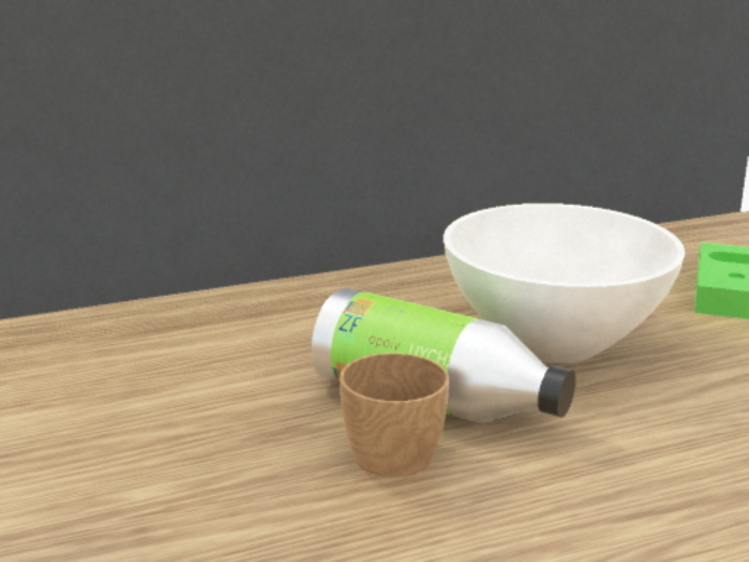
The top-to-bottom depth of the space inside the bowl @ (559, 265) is 7.8 cm.
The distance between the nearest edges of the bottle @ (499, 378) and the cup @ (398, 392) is 1.0 cm.
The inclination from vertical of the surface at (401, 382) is 5 deg.
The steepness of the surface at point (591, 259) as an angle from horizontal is 58 deg.
